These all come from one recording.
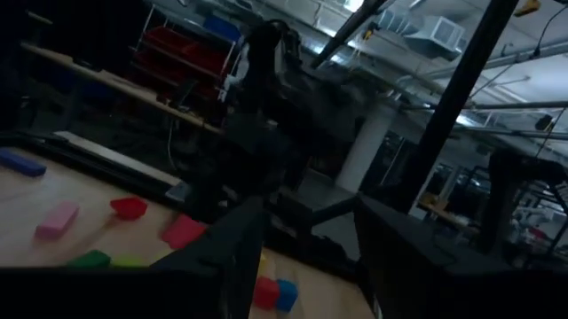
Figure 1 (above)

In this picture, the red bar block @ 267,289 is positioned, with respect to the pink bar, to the right.
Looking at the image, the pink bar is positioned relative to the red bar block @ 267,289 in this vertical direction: up.
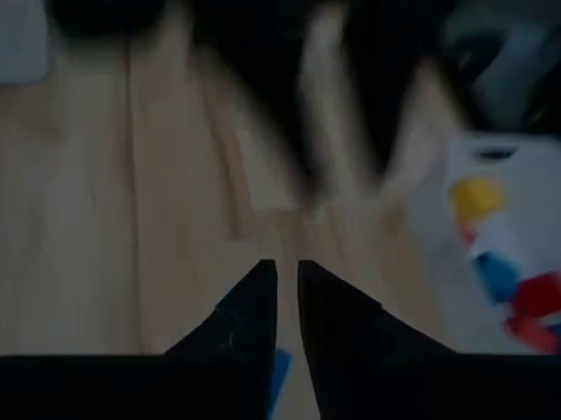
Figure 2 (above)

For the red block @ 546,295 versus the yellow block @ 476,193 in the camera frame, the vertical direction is down.
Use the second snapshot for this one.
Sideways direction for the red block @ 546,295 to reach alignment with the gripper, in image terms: left.
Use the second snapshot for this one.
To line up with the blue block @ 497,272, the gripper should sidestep right.
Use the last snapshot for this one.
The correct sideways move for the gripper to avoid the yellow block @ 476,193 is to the left.
